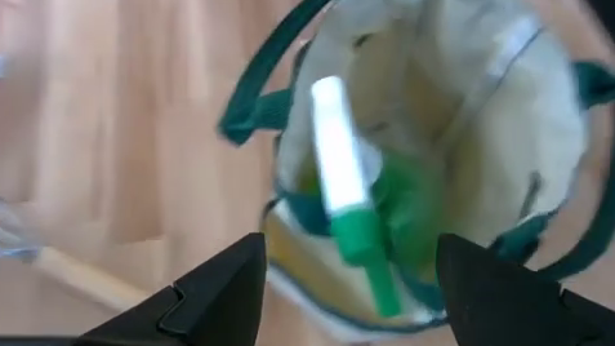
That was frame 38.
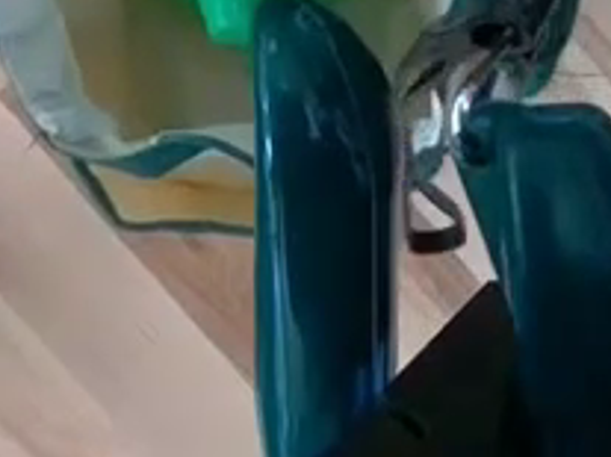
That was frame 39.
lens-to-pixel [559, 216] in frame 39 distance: 7.7 centimetres.
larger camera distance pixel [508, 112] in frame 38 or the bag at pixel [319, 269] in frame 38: Pixel [508, 112] in frame 38.
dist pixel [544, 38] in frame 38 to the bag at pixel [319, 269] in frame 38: 16.7 centimetres.
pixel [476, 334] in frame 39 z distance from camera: 8.8 centimetres.
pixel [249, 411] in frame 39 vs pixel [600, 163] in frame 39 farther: Pixel [249, 411] in frame 39.
